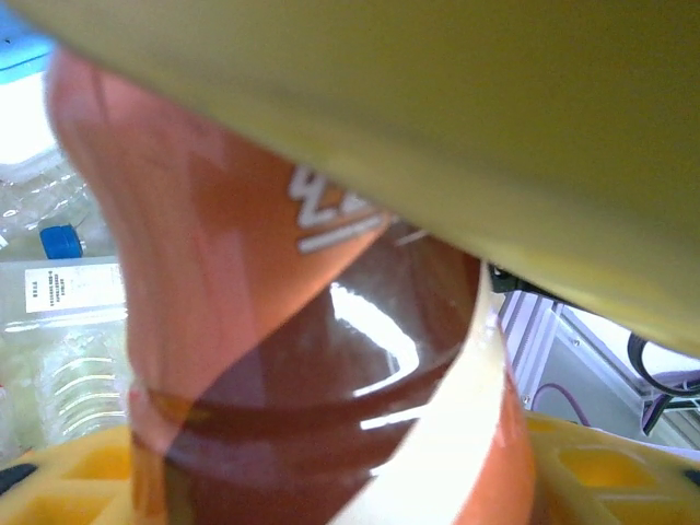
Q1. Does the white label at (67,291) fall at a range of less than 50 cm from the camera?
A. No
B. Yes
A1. B

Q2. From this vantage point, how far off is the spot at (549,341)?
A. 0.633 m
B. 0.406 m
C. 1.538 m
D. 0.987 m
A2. A

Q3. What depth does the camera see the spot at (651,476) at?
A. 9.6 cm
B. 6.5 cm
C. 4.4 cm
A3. B

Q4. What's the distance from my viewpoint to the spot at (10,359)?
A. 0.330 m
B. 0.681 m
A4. A

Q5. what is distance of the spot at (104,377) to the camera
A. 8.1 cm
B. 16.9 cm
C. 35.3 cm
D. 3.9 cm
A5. C

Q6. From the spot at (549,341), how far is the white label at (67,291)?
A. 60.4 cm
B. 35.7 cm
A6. A

